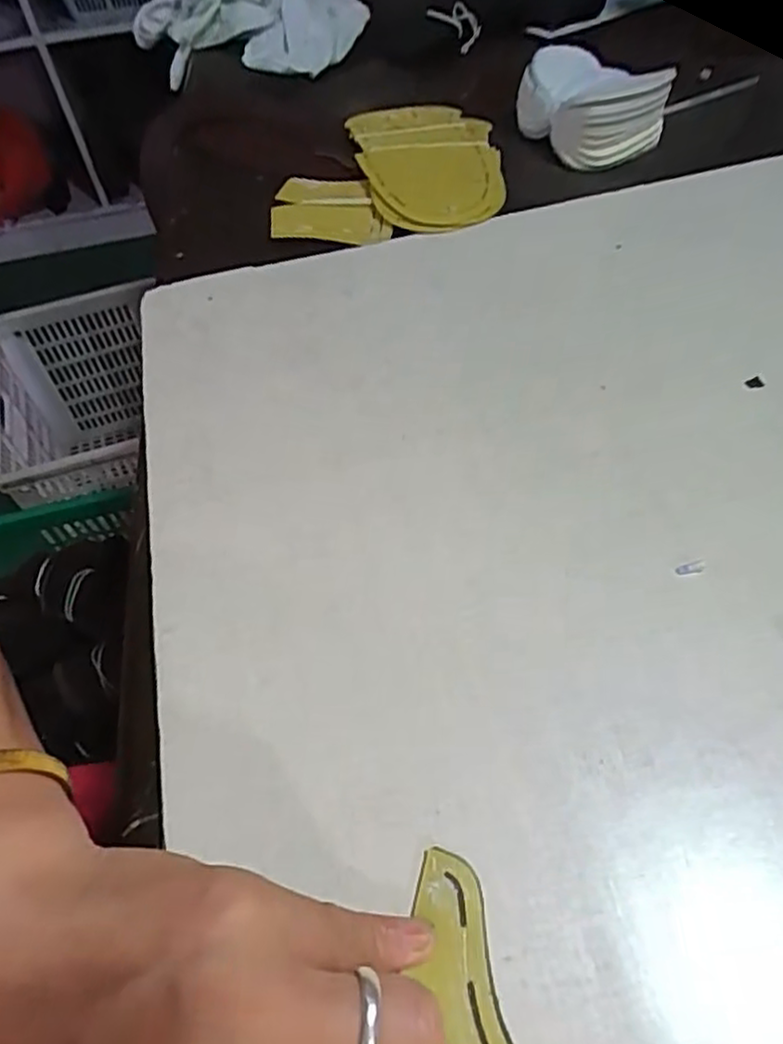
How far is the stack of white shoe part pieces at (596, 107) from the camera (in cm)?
51.6
